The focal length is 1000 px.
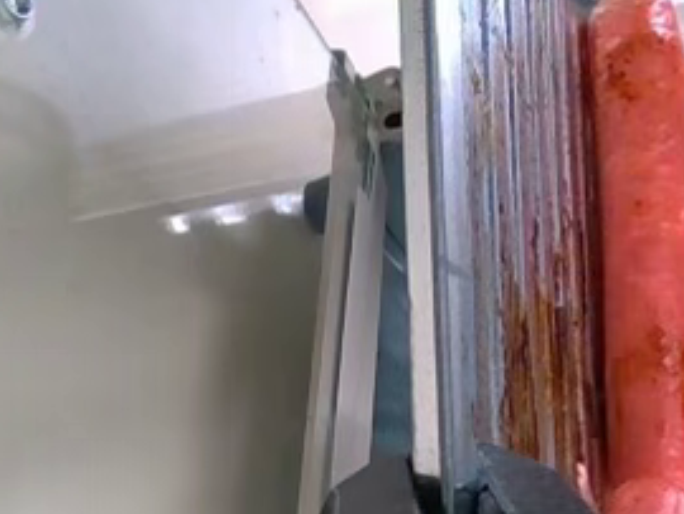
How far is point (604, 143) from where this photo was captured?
17.6 cm

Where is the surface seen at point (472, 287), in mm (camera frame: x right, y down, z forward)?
(13, 3, 98)

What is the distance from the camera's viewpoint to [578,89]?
0.178 meters

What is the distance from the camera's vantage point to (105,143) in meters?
0.254

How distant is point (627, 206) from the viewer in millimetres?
168

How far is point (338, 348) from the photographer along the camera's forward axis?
0.249m

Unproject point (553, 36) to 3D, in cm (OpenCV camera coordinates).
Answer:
(3.5, -3.5, 16.8)

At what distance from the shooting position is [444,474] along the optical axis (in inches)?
3.22

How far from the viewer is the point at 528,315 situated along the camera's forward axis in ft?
0.411

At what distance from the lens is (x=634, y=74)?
17.6 cm

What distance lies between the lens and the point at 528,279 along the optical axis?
0.419 ft

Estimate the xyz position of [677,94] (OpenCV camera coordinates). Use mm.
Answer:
(58, -28, 175)

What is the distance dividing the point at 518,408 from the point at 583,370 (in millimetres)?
37
